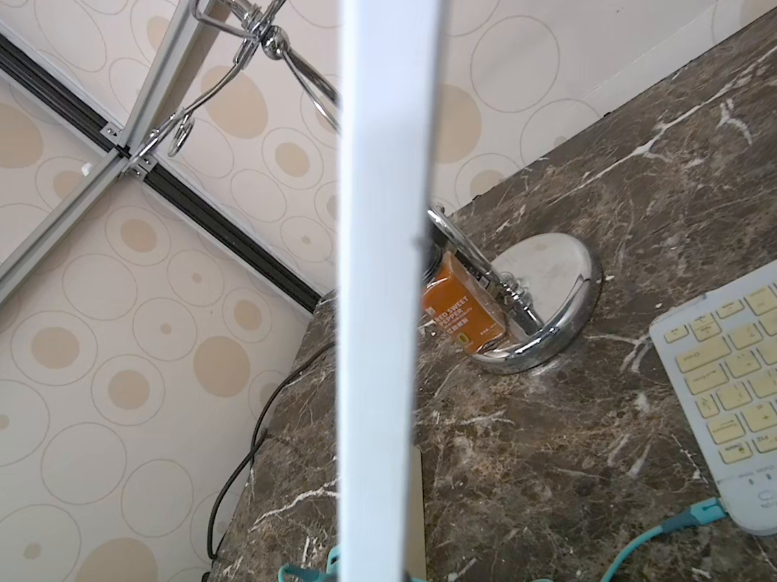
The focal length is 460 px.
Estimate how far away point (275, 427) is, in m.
0.750
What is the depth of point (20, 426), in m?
0.606
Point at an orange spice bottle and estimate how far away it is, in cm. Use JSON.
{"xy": [461, 308], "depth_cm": 40.0}
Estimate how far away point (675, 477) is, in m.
0.276
